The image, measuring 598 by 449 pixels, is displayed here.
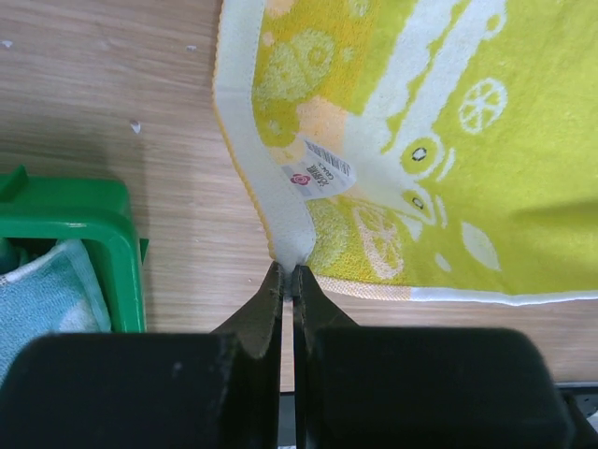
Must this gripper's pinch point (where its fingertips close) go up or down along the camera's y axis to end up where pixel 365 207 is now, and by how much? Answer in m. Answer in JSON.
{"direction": "up", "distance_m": 0.028}

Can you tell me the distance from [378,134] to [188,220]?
0.13 m

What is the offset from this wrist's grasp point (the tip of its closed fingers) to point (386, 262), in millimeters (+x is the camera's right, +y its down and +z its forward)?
(43, -2, 19)

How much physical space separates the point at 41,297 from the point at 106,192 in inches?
2.68

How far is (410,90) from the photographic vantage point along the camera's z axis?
8.24 inches

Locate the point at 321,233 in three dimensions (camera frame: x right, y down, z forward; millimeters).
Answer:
(9, 3, 158)

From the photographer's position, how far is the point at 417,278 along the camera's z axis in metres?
0.17

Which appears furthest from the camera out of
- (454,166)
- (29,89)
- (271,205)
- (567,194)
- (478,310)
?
(478,310)

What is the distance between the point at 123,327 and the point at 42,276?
0.164 feet

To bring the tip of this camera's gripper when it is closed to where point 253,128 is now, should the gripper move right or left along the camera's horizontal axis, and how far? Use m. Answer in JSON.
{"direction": "left", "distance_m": 0.020}

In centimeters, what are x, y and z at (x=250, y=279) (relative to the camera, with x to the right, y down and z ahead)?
(-3.7, 4.0, 27.9)

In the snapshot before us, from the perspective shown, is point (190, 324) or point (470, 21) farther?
point (190, 324)

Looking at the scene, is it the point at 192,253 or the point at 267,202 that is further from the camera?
the point at 192,253

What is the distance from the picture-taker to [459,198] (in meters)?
0.26

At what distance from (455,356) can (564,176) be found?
296 mm

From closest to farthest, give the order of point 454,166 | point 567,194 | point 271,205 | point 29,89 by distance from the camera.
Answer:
point 271,205 → point 29,89 → point 454,166 → point 567,194

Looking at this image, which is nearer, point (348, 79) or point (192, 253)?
point (348, 79)

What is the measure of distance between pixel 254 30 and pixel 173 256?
0.15 m

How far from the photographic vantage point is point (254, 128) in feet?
0.61

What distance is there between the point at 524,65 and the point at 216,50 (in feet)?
0.58

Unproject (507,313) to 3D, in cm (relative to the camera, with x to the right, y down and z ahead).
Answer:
(20.8, 8.7, 36.4)

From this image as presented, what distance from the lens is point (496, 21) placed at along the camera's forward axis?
195 mm

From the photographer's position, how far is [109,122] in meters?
0.20

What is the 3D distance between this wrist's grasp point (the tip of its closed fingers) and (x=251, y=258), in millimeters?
122

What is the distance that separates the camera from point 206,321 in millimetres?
298

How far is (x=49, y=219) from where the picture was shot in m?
0.16

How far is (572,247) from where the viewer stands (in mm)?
270
